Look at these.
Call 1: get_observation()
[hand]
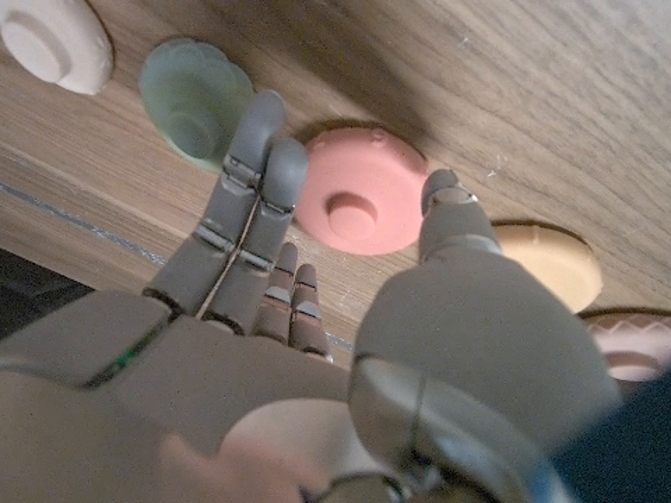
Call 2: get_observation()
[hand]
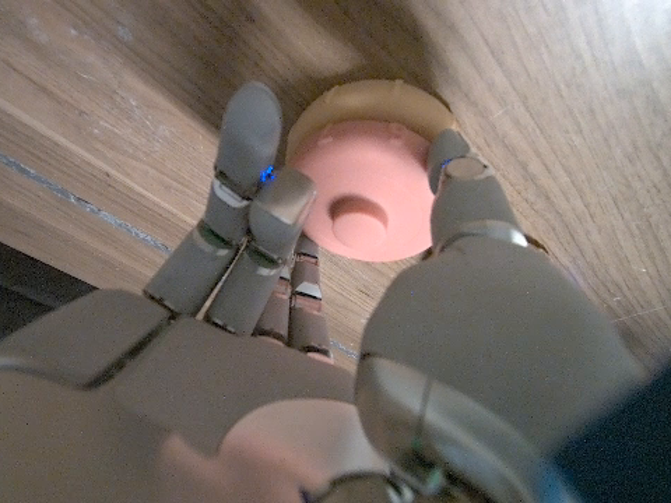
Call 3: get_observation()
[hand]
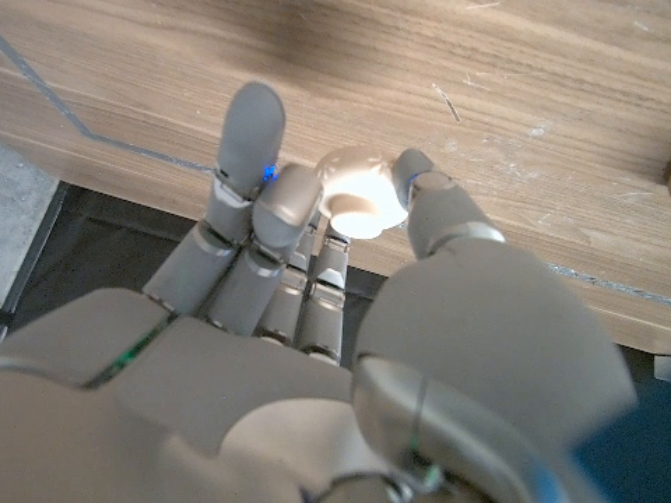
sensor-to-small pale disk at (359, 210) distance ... 137 millimetres
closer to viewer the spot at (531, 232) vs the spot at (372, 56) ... the spot at (372, 56)
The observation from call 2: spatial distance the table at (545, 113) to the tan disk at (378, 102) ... 70 millimetres
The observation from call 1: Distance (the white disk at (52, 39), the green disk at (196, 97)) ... 66 millimetres
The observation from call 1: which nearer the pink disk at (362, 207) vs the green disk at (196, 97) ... the green disk
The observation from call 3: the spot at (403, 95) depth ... 219 millimetres
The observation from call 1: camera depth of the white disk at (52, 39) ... 126 millimetres
